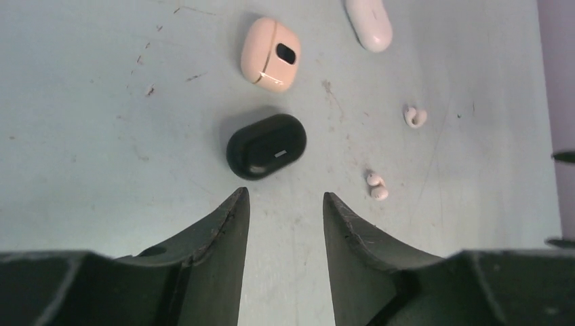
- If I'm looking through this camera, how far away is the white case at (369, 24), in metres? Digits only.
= 0.281
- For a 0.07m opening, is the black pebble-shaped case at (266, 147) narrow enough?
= yes
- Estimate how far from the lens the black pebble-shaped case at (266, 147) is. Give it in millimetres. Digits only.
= 206
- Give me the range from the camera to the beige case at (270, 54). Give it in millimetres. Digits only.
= 213
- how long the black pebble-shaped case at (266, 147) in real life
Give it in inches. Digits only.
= 2.5
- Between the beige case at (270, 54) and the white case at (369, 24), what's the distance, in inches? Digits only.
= 5.0
